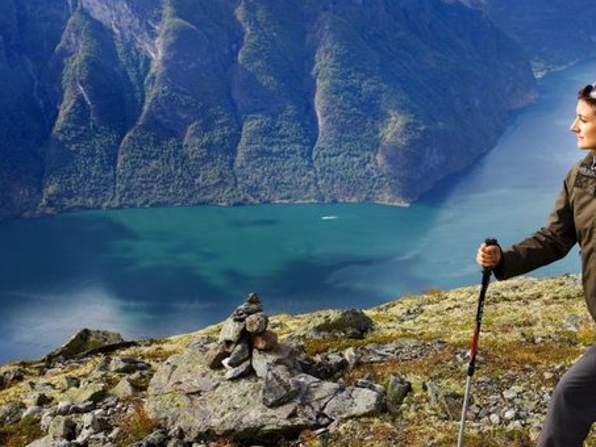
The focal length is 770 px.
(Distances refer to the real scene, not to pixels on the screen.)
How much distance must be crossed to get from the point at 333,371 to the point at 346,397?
8.50 ft

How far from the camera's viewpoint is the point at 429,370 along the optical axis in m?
17.7

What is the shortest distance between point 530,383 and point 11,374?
60.8 ft

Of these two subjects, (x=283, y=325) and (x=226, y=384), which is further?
(x=283, y=325)

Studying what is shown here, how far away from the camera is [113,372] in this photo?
21.7 metres

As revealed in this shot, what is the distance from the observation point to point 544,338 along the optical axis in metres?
20.3

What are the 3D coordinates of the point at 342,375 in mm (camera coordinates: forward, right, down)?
(18316, 1075, 3579)

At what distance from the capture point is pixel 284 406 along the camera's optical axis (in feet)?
50.5

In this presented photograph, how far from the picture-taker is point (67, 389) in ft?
68.4

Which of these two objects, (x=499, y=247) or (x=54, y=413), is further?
(x=54, y=413)

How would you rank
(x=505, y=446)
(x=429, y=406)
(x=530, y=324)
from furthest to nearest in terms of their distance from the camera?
(x=530, y=324), (x=429, y=406), (x=505, y=446)

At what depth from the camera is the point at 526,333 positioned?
829 inches

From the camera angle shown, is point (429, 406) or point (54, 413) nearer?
point (429, 406)

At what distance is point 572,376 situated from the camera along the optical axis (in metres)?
9.38

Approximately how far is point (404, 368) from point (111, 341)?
1827 centimetres

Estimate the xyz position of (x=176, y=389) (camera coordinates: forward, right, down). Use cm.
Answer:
(1715, -260, 361)

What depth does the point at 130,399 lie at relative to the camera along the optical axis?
18.3 metres

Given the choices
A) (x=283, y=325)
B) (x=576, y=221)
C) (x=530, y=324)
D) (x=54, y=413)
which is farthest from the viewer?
(x=283, y=325)

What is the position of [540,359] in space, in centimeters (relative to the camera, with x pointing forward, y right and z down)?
(1791, 568, 320)

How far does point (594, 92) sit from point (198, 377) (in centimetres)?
1118

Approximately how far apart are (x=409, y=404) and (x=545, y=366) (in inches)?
153

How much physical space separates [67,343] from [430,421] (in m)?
21.5

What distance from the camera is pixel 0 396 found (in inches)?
912
